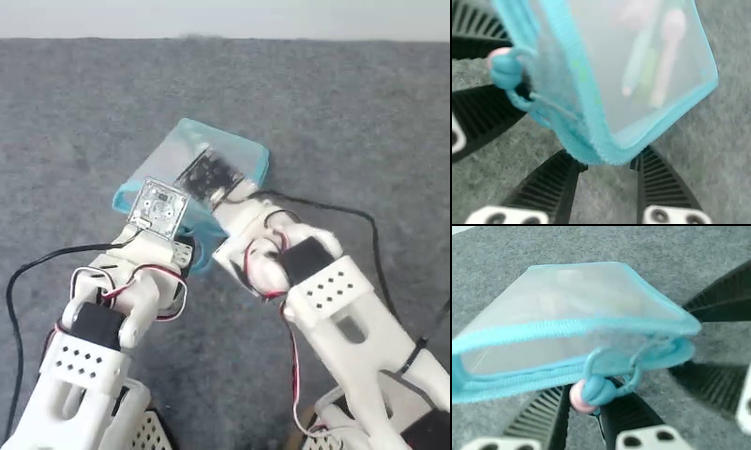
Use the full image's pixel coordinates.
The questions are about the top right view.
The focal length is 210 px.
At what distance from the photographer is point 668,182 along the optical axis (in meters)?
0.093

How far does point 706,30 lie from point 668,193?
0.235m

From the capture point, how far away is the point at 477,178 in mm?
178

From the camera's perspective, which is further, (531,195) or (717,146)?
(717,146)

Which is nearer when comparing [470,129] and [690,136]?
[470,129]

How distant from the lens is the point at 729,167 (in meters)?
0.242

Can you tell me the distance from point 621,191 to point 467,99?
0.529 feet

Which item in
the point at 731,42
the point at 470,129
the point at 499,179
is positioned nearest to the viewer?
the point at 470,129

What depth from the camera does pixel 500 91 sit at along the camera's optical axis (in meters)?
0.087

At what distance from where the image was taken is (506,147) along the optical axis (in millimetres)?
186

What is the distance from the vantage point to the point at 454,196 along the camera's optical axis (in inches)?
6.83

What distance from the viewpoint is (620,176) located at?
0.664 feet

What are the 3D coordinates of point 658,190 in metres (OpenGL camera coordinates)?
(0.022, -0.033, -0.090)

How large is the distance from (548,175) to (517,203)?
0.019m

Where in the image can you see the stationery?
(657, 65)

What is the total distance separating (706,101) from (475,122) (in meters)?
0.236

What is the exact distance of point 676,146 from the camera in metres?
0.220

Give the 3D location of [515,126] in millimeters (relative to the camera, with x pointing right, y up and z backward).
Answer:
(-82, -13, -190)
